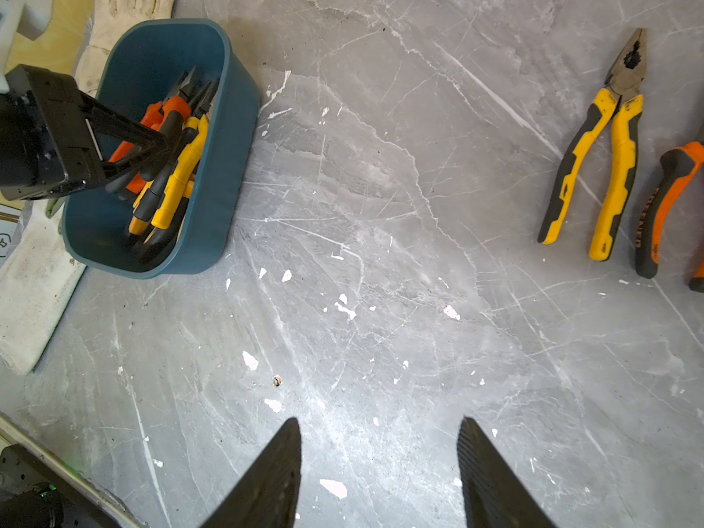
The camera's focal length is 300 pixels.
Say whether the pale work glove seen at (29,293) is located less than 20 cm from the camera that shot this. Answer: no
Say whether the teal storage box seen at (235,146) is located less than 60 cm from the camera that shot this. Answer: yes
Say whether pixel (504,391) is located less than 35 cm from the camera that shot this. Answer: yes
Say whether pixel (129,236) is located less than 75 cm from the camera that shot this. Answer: yes
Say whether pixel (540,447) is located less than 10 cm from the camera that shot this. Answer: no
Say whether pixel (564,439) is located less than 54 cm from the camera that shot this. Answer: yes
